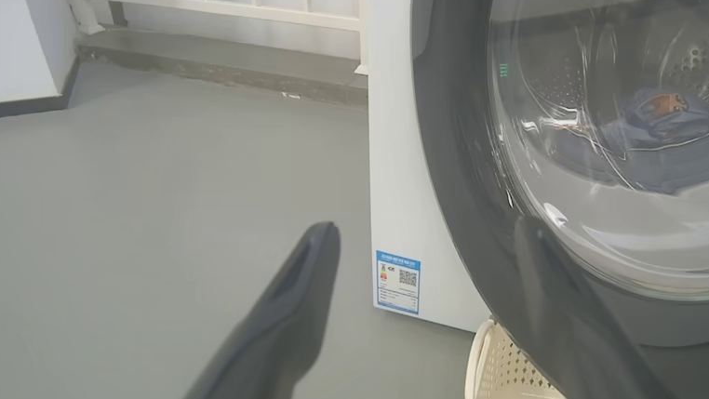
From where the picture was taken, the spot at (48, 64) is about 1.39 m away.
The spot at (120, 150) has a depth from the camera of 1.25 m.
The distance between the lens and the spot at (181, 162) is 1.18 m.
